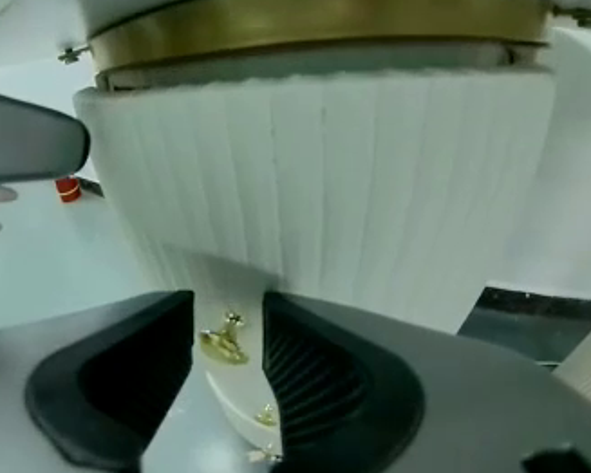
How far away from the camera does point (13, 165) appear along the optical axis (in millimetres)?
51

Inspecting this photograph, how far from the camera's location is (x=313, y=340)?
0.08 m

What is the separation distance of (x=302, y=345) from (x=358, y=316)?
0.063 feet

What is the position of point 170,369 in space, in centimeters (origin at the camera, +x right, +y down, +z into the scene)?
(-4.3, 5.1, 9.3)

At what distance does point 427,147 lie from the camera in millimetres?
80

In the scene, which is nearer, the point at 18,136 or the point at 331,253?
the point at 18,136

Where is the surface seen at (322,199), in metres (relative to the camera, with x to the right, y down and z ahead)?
(0.009, -0.011, 0.086)

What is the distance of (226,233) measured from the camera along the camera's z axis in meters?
0.10

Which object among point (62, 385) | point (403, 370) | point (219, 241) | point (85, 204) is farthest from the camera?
point (85, 204)

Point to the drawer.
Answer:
(239, 405)

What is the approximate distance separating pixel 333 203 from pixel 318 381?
0.05 meters

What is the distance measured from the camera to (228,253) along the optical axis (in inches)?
4.00

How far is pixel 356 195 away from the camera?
0.08 metres

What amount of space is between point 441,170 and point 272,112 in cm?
5.8

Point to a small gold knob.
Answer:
[223, 338]

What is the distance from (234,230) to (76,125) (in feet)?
0.22

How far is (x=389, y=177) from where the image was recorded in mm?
93

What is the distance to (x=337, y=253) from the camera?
104 millimetres

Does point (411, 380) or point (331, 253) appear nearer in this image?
point (411, 380)

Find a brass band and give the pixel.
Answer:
(320,8)
